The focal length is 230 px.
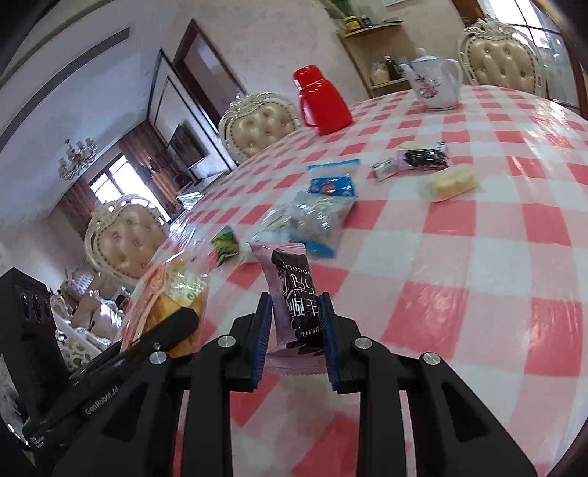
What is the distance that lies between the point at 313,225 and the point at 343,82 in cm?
128.3

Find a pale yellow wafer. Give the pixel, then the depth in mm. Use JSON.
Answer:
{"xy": [450, 182], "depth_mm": 198}

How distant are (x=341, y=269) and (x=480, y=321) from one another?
13.7cm

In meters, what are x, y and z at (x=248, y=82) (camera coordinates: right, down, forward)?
(-0.379, -1.334, 1.489)

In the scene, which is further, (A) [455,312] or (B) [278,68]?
(B) [278,68]

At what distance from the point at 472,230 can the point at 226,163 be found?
3150 millimetres

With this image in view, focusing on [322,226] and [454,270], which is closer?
[454,270]

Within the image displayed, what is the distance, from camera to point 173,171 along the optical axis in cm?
453.6

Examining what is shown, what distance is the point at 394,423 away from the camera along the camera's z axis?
1.59 inches

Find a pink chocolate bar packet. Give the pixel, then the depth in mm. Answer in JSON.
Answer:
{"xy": [294, 290], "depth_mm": 107}

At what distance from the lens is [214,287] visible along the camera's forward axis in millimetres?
302

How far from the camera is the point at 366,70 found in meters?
0.986

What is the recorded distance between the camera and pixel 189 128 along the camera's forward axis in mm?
2819

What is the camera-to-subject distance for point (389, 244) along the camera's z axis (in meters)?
0.207

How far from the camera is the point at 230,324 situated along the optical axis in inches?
9.08

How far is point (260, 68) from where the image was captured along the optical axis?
1.307 metres

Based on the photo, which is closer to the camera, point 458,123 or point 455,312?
point 455,312

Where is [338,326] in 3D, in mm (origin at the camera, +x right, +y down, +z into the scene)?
(18, 34, 89)

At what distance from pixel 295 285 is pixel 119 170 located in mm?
5704
